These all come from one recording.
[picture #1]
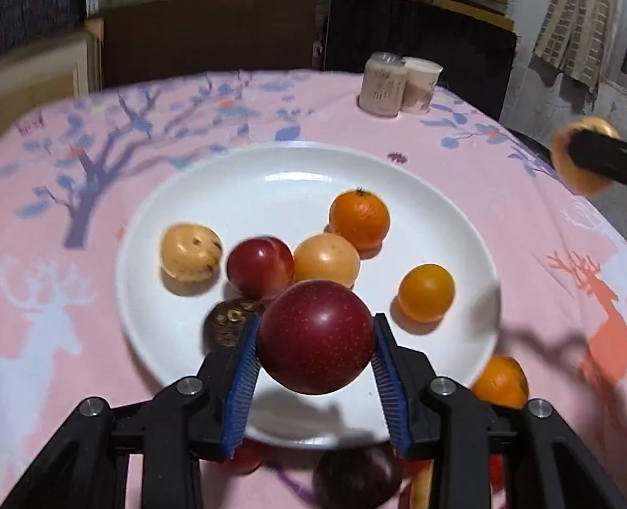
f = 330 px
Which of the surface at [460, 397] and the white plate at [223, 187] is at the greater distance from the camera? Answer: white plate at [223, 187]
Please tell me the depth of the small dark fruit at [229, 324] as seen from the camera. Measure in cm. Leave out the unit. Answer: 16.8
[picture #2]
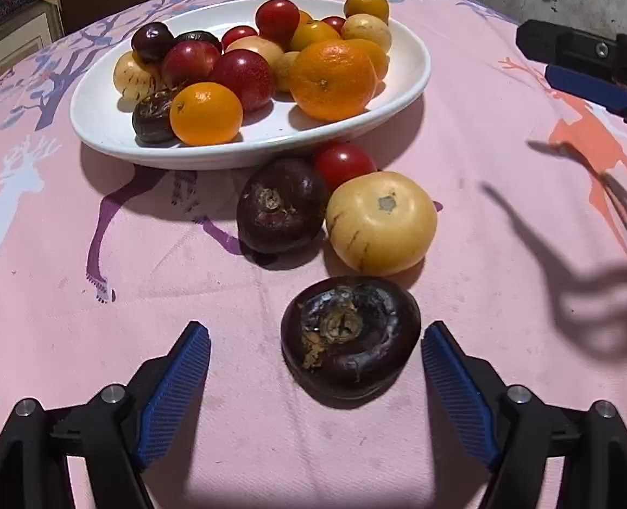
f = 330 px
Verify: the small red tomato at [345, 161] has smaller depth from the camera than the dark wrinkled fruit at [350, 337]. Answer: no
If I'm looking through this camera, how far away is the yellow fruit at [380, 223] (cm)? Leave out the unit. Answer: 11.5
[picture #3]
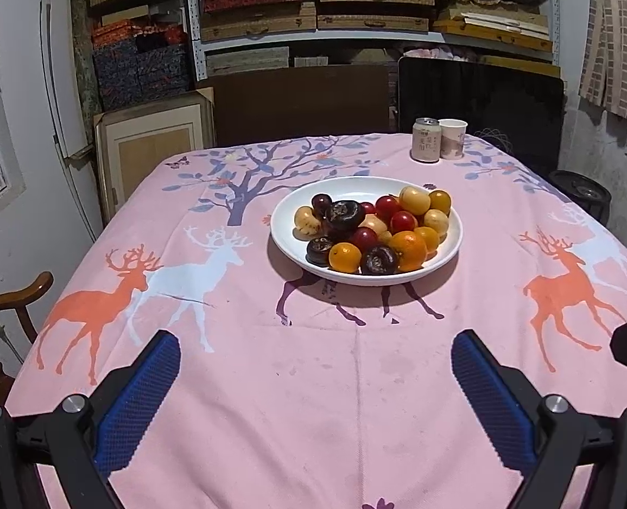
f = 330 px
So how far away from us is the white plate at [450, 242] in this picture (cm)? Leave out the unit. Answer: 40.7
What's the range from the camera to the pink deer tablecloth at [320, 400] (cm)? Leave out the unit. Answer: 26.4
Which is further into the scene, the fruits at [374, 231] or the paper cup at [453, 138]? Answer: paper cup
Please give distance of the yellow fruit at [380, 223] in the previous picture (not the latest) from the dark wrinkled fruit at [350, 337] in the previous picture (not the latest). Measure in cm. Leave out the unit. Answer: 4.1
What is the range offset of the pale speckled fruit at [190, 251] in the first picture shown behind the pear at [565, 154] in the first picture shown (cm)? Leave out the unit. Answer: 7.7
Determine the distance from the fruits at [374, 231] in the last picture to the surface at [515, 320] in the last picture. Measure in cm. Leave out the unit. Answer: 20.7
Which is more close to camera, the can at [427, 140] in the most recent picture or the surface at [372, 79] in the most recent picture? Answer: can at [427, 140] in the most recent picture
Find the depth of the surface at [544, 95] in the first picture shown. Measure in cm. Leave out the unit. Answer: 121.4
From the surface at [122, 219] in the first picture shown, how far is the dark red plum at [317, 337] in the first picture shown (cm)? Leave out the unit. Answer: 23.3
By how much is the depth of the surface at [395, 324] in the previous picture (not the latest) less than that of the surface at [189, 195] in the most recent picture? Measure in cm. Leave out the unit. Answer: 49.9
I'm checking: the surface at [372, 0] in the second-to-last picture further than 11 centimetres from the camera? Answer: yes
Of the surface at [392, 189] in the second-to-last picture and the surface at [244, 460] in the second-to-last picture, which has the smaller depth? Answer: surface at [244, 460] in the second-to-last picture
